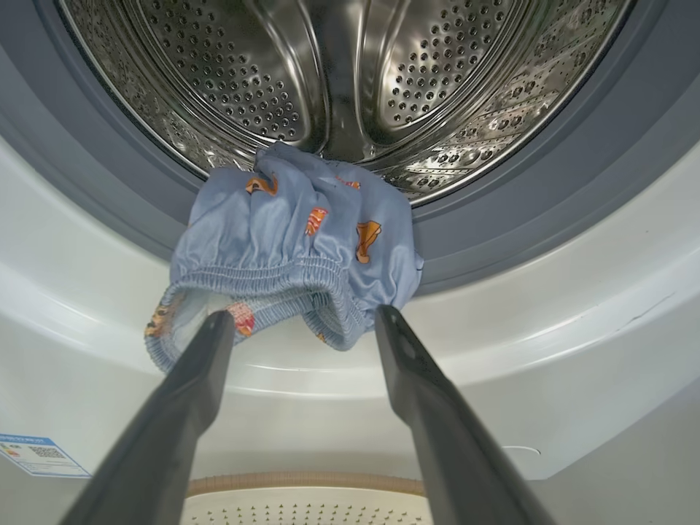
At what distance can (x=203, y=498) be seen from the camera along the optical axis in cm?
27.3

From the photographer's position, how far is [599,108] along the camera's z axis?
0.657 ft

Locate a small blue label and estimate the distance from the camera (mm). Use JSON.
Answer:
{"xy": [30, 454], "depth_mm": 291}

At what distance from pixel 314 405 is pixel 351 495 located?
10.3cm

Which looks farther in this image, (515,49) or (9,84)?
(515,49)

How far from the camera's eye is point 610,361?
255 millimetres

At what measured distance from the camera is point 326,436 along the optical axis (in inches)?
12.02

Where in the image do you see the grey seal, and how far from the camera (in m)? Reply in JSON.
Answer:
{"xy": [489, 211], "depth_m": 0.220}

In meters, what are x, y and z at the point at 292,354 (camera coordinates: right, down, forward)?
(-0.040, 0.063, 0.245)

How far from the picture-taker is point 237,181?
186mm

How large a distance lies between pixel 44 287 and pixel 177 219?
0.283 feet

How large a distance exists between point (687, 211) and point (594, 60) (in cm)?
9.8

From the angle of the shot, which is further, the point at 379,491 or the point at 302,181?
the point at 379,491

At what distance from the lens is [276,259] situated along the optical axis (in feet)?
0.506

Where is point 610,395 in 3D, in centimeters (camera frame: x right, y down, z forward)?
(20.3, 10.4, 29.7)

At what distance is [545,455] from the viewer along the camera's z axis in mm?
394

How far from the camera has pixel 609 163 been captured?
0.175m

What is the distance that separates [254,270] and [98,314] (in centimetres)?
12.1

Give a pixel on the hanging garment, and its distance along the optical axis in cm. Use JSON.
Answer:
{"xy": [293, 249], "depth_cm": 15.7}

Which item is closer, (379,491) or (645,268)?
(645,268)
